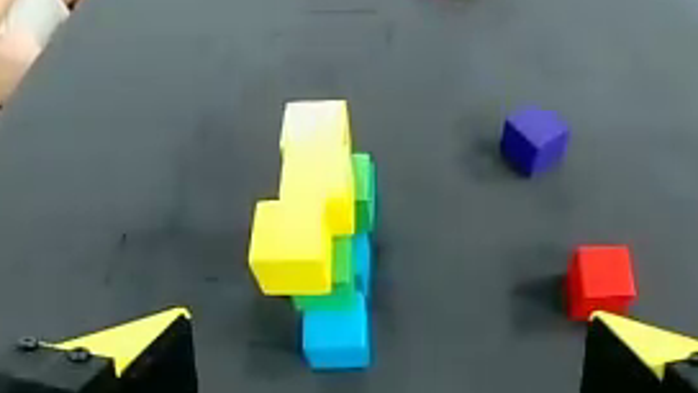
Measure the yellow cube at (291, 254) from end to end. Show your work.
Physical span ~ 4.0 cm
Edge pixels: (291, 201), (291, 294)
Span in the image = 294 - 201 = 93 px
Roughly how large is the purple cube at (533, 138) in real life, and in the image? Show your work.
Physical span ~ 4.4 cm
Edge pixels: (509, 163), (556, 115)
Span in the image = sqrt((556 - 509)**2 + (163 - 115)**2) = 67 px
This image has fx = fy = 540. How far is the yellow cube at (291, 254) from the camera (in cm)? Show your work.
Distance from the camera = focal length * physical span / span in the image = 540 * 4.0 / 93 = 23.2 cm
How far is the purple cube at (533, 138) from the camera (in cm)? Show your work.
Distance from the camera = focal length * physical span / span in the image = 540 * 4.4 / 67 = 35.5 cm
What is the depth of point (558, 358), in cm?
25.9
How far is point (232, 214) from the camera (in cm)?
33.1
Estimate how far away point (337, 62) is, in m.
0.43
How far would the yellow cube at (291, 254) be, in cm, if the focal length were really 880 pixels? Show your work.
Distance from the camera = focal length * physical span / span in the image = 880 * 4.0 / 93 = 37.8 cm
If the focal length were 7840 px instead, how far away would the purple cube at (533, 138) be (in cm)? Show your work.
Distance from the camera = focal length * physical span / span in the image = 7840 * 4.4 / 67 = 514.9 cm
